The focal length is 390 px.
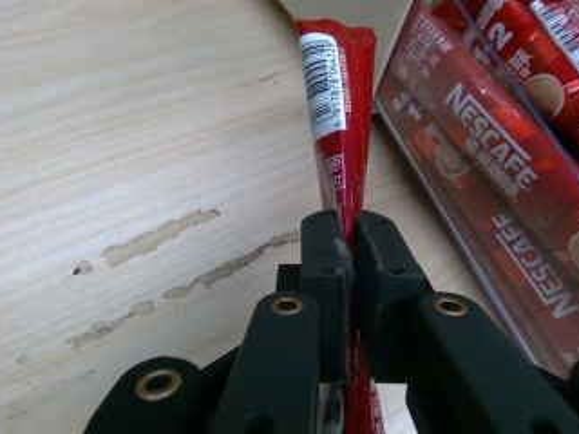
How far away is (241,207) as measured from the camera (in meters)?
0.162

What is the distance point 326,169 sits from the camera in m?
0.098

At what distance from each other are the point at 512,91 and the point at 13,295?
17.5 centimetres

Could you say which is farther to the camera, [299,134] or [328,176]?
[299,134]

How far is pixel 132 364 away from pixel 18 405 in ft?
0.110

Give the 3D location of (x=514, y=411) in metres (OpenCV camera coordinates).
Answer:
(0.028, 0.024, 0.047)

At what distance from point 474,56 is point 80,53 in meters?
0.173

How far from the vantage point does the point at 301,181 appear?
170mm

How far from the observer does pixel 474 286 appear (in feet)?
0.515

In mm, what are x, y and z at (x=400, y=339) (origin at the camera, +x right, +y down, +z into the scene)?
(23, 25, 78)

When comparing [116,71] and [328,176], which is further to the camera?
[116,71]

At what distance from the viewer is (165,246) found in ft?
0.497

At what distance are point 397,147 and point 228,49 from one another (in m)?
0.098

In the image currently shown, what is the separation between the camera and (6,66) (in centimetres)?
18.2

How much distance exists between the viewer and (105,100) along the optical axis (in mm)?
179

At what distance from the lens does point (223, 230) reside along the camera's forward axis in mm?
157

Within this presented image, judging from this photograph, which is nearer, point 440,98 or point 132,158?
point 440,98
